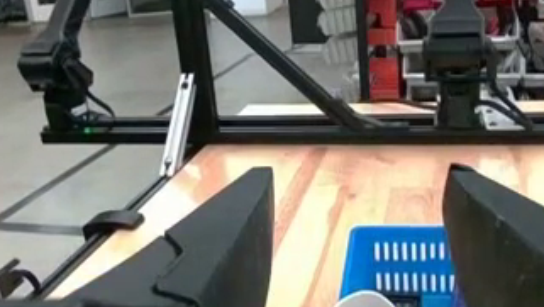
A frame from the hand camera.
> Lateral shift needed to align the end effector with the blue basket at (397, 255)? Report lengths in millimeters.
Roughly 60 millimeters to the right.
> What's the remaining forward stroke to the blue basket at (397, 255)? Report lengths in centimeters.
24.9 centimeters ahead.
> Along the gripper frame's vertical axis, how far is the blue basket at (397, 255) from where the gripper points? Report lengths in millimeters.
Shift 203 millimeters down.
